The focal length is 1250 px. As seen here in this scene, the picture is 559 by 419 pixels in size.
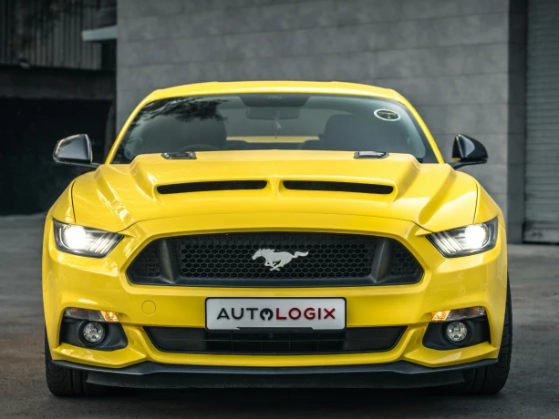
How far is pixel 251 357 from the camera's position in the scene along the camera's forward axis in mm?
4911

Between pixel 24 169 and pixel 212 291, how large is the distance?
1731 cm

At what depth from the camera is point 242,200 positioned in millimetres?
4978

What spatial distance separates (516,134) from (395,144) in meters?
9.26

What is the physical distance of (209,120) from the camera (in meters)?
6.57

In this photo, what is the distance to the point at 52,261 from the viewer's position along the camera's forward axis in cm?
516

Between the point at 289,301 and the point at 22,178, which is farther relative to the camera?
the point at 22,178

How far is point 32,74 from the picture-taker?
70.7 feet

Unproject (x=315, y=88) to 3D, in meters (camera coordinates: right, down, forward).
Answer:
(0.20, -0.67, 6.93)

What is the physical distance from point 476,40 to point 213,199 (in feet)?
36.5

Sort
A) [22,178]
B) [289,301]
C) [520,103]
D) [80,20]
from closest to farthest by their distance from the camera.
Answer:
[289,301] → [520,103] → [22,178] → [80,20]

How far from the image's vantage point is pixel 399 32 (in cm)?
1649

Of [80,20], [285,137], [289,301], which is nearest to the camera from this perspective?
[289,301]

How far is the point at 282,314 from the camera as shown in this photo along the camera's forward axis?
483cm

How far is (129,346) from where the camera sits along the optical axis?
196 inches

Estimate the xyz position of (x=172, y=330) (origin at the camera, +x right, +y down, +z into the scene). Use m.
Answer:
(-0.42, 0.48, 4.91)

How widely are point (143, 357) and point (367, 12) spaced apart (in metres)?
12.5

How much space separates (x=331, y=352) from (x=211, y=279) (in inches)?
21.9

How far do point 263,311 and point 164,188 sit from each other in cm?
72

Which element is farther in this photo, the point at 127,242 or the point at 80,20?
the point at 80,20

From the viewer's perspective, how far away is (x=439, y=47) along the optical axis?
16.0m

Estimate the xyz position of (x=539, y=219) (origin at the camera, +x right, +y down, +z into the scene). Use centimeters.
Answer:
(319, 13, 1528)
